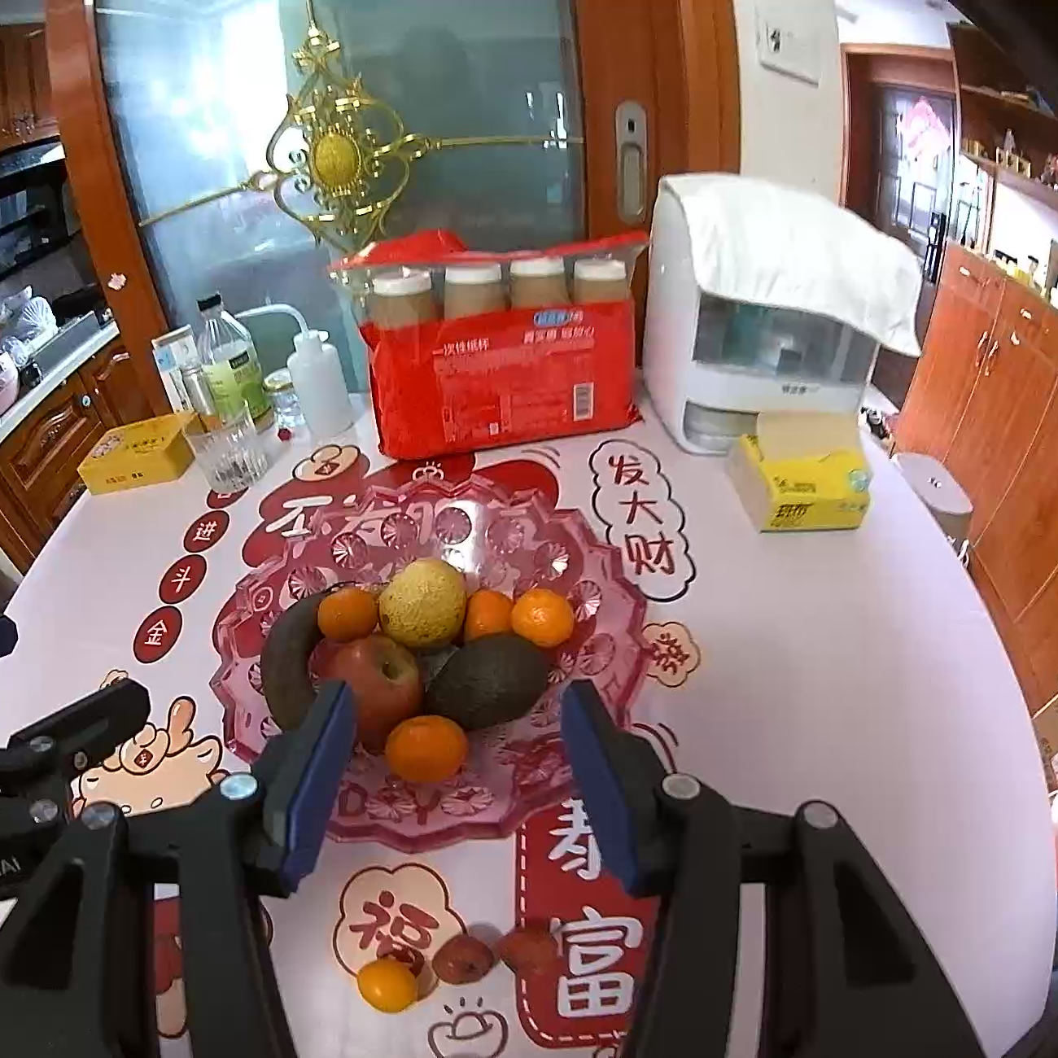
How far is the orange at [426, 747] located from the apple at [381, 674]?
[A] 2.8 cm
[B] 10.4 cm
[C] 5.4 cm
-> C
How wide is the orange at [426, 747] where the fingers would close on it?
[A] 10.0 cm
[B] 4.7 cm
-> B
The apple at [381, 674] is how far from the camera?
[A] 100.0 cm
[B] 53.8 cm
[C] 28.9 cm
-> C
